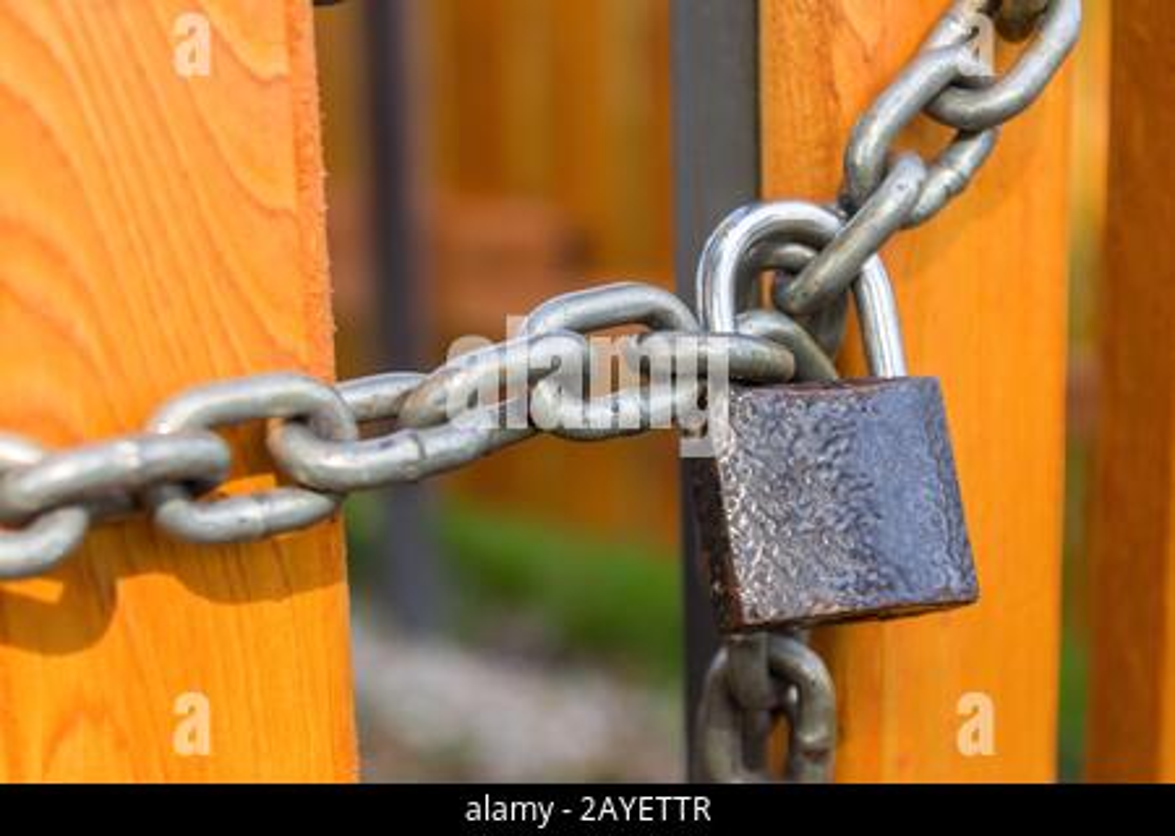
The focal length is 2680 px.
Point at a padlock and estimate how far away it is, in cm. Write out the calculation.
Location: (826, 471)
Endpoints: (768, 205), (857, 617)
Apparent size = √((857 - 768)² + (617 - 205)²) = 422 px
Actual size ≈ 8.2 cm
Distance from the camera = focal length × actual size / apparent size = 2680 × 8.2 / 422 = 52.1 cm
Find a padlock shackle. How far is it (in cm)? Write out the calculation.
Location: (805, 231)
Endpoints: (711, 239), (899, 322)
Apparent size = √((899 - 711)² + (322 - 239)²) = 206 px
Actual size ≈ 4.0 cm
Distance from the camera = focal length × actual size / apparent size = 2680 × 4.0 / 206 = 52.0 cm
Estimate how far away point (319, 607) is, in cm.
52.1
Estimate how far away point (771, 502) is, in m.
0.52
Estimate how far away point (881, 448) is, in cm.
52.5
